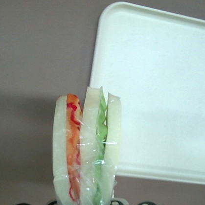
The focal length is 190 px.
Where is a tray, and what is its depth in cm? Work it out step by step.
Pixel: (187, 97)
Opposite edges: (175, 181), (192, 18)
Span in pixels = √((192 - 175)² + (181 - 18)²) = 164 px
Actual span ≈ 27.4 cm
Depth = focal length × actual span / span in pixels = 190 × 27.4 / 164 = 31.7 cm
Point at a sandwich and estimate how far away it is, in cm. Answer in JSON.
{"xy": [84, 158], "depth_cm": 10.8}
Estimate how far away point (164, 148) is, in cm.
32.4
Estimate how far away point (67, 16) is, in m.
0.28
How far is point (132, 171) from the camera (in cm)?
32.3
